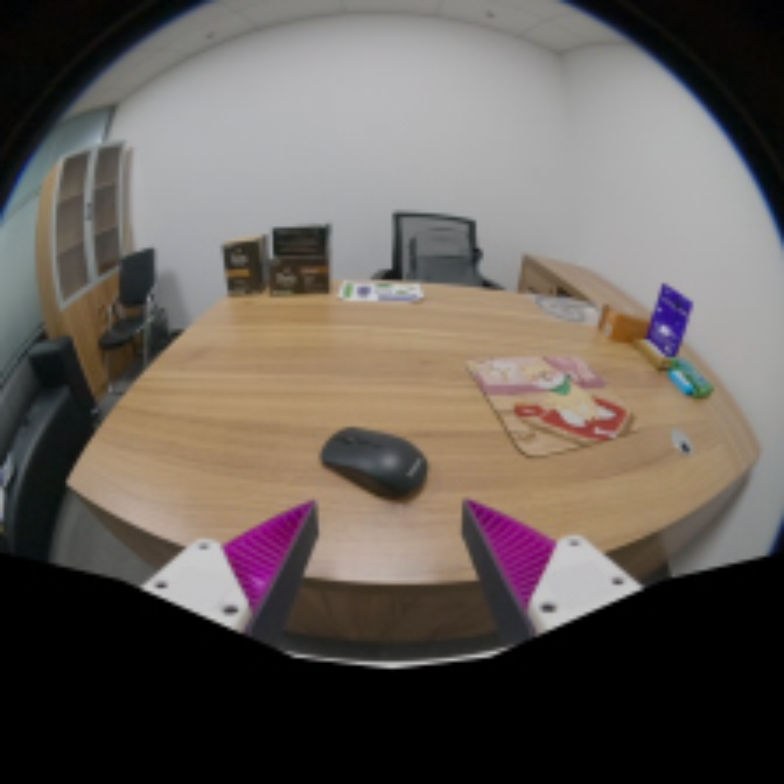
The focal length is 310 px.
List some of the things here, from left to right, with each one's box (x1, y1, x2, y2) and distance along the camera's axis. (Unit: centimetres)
1. dark brown box: [224, 234, 266, 298]; 63.3 cm
2. dark brown box: [270, 256, 329, 298]; 66.1 cm
3. black computer mouse: [322, 427, 427, 497]; 28.0 cm
4. black chair: [374, 214, 504, 290]; 129.5 cm
5. cartoon mouse pad: [469, 357, 634, 455]; 40.1 cm
6. orange box: [598, 304, 651, 343]; 59.8 cm

